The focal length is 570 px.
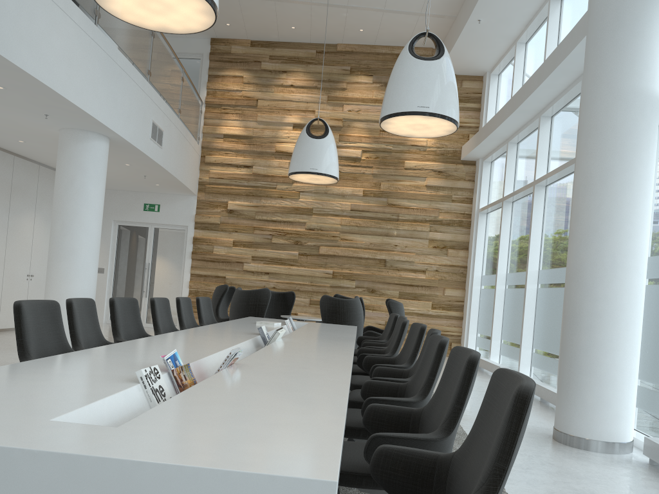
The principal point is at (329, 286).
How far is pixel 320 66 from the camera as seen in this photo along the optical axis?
12726 millimetres

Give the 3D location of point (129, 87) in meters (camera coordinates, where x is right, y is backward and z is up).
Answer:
(-2.85, -8.12, 2.84)

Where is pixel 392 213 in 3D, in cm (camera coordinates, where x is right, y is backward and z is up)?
(138, -1251, 161)

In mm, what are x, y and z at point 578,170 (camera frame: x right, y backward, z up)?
(2289, -5253, 1066)

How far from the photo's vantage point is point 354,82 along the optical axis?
41.6 ft

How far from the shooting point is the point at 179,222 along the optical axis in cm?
1300

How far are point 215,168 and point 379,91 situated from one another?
13.2 ft

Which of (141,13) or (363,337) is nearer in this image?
(141,13)

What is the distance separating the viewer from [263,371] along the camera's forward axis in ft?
9.70

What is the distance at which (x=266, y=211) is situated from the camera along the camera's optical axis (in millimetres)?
12776

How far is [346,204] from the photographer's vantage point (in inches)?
497

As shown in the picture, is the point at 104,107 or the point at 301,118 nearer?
the point at 104,107

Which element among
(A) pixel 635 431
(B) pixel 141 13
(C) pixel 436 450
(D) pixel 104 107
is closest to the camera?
(C) pixel 436 450

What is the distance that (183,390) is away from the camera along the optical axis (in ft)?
8.83

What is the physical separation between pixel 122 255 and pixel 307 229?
4370mm

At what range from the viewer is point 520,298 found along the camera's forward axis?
965 centimetres

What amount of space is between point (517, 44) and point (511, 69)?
76cm

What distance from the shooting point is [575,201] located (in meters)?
5.27

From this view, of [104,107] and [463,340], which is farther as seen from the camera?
[463,340]

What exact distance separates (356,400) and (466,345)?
855 cm

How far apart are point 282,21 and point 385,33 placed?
7.10 ft

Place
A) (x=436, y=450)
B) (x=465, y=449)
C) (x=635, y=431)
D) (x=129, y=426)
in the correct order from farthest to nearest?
1. (x=635, y=431)
2. (x=436, y=450)
3. (x=465, y=449)
4. (x=129, y=426)

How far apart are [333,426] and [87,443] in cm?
76
